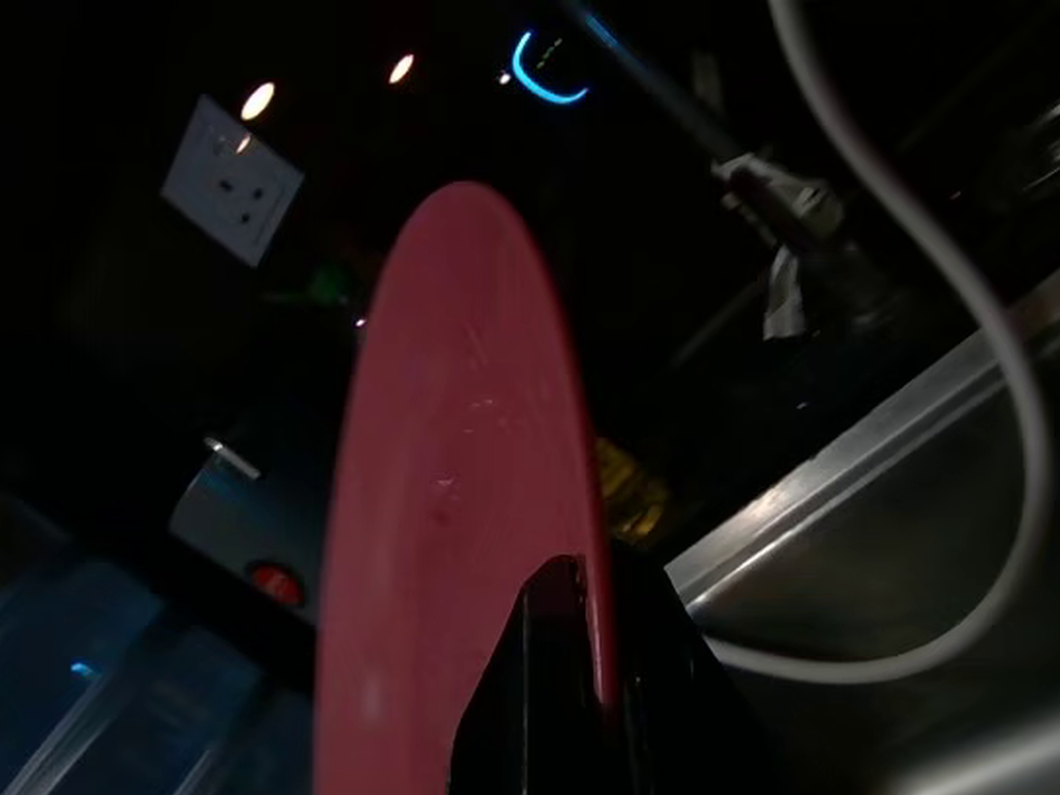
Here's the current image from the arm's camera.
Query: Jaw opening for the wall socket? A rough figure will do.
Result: 8 cm.
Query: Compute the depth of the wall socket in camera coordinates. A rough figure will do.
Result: 53 cm.
